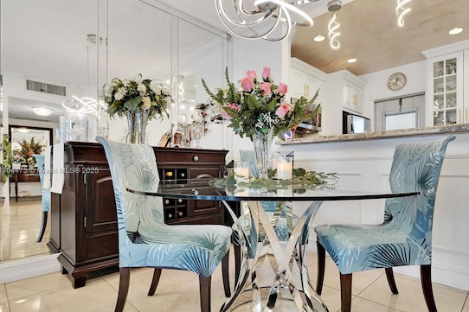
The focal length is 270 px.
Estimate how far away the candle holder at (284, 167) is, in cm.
150.6
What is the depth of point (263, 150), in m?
1.574
